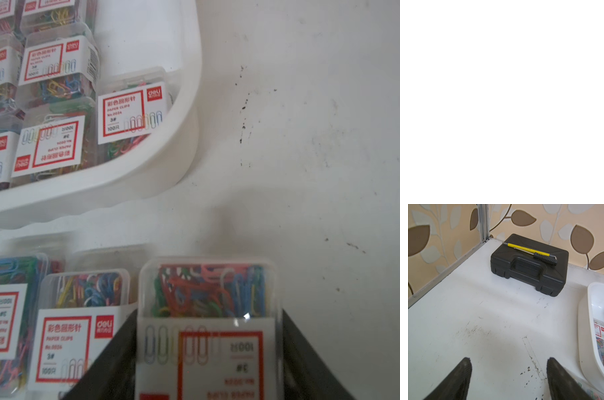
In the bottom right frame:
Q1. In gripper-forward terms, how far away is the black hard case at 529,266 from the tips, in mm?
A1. ~291 millimetres

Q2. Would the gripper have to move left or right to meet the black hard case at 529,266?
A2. right

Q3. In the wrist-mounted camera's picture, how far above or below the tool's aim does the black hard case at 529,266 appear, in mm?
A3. 25 millimetres up

